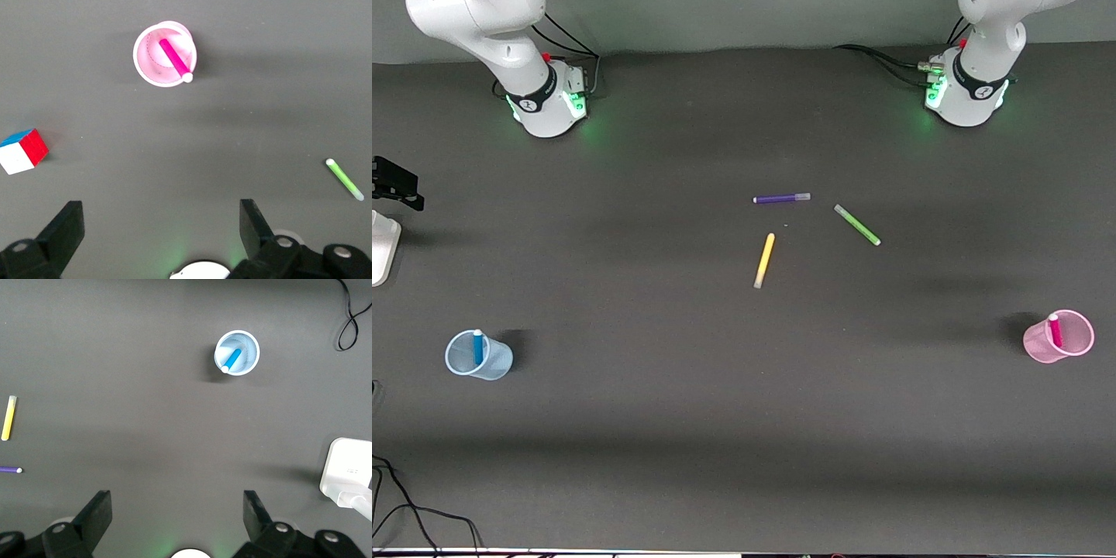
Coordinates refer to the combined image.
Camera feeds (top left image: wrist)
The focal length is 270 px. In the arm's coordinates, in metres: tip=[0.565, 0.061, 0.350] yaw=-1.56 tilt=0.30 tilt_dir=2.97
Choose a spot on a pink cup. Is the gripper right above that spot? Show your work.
Pink cup: at (150, 61)
Going straight down, the gripper lands at: (184, 78)
Offset right in the picture: about -0.058 m
Offset up in the picture: about 0.037 m
Picture right, in the arm's axes = (cos(yaw), sin(yaw)) = (cos(-1.56), sin(-1.56)) = (0.011, -1.000)
Picture up, in the arm's axes = (-sin(yaw), cos(yaw)) = (1.000, 0.011)
Move = offset right * picture right + offset up * picture up = -0.058 * (0.011, -1.000) + 0.037 * (1.000, 0.011) = (0.036, 0.058) m
Target = tip + move = (0.565, 0.061) + (0.036, 0.058) = (0.601, 0.119) m
Length of the move = sqrt(0.036^2 + 0.058^2) = 0.068 m
Lined up (within 0.02 m)? 0.068 >= 0.02, so no
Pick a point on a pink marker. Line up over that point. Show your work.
Pink marker: at (175, 61)
Going straight down, the gripper lands at: (184, 78)
Offset right in the picture: about -0.009 m
Offset up in the picture: about 0.048 m
Picture right, in the arm's axes = (cos(yaw), sin(yaw)) = (cos(-1.56), sin(-1.56)) = (0.011, -1.000)
Picture up, in the arm's axes = (-sin(yaw), cos(yaw)) = (1.000, 0.011)
Move = offset right * picture right + offset up * picture up = -0.009 * (0.011, -1.000) + 0.048 * (1.000, 0.011) = (0.048, 0.010) m
Target = tip + move = (0.565, 0.061) + (0.048, 0.010) = (0.613, 0.071) m
Length of the move = sqrt(0.048^2 + 0.010^2) = 0.049 m
Lined up before moving (within 0.02 m)? 0.049 >= 0.02, so no
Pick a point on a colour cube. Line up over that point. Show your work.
Colour cube: at (20, 152)
Going straight down, the gripper lands at: (184, 78)
Offset right in the picture: about -0.311 m
Offset up in the picture: about -0.128 m
Picture right, in the arm's axes = (cos(yaw), sin(yaw)) = (cos(-1.56), sin(-1.56)) = (0.011, -1.000)
Picture up, in the arm's axes = (-sin(yaw), cos(yaw)) = (1.000, 0.011)
Move = offset right * picture right + offset up * picture up = -0.311 * (0.011, -1.000) + (-0.128) * (1.000, 0.011) = (-0.131, 0.310) m
Target = tip + move = (0.565, 0.061) + (-0.131, 0.310) = (0.434, 0.371) m
Length of the move = sqrt((-0.131)^2 + 0.310^2) = 0.337 m
Lined up before moving (within 0.02 m)? 0.337 >= 0.02, so no
